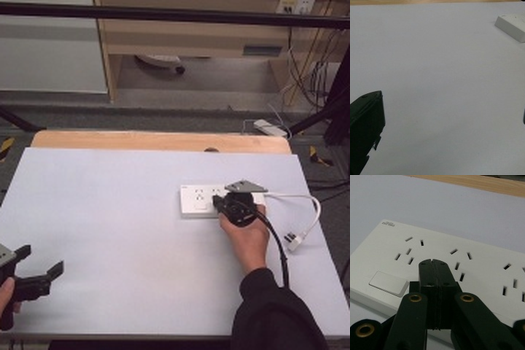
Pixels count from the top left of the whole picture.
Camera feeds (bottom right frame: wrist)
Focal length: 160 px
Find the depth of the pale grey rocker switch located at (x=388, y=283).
11.7 cm

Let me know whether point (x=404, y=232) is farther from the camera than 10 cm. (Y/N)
Y

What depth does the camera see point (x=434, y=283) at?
8.0 cm

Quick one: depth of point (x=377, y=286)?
11.5 cm

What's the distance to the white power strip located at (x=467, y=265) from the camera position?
13.1 cm

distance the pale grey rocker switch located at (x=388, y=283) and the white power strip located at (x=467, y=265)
6.4 cm

